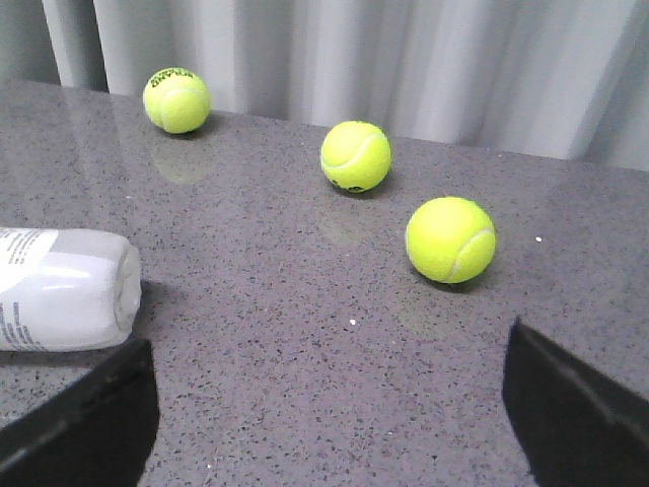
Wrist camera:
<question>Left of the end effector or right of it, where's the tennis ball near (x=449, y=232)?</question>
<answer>right</answer>
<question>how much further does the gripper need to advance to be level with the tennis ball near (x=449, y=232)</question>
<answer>9.4 inches</answer>
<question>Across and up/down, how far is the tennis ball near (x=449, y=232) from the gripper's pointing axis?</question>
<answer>3.4 inches right, 2.2 inches down</answer>
